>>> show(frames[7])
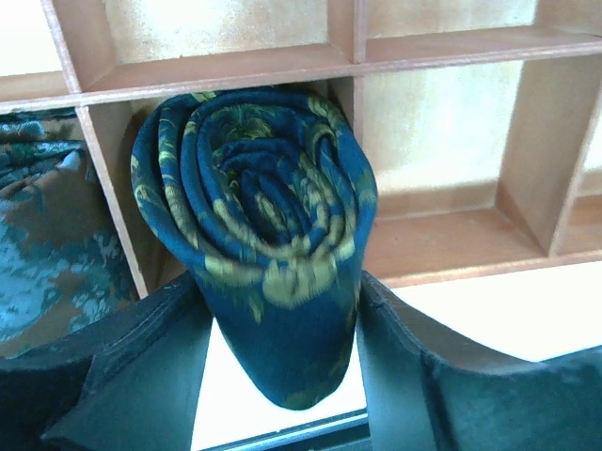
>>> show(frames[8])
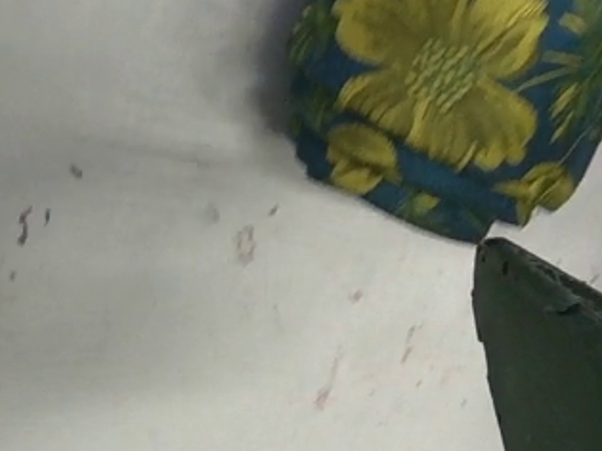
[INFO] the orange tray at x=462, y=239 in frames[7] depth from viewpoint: 19 cm.
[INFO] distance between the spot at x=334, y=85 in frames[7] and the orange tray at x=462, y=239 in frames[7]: 9 cm.
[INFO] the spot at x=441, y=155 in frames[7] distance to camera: 19 cm.
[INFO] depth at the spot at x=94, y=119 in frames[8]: 18 cm.
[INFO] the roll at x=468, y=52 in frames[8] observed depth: 17 cm.
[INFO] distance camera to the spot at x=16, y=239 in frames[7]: 11 cm.
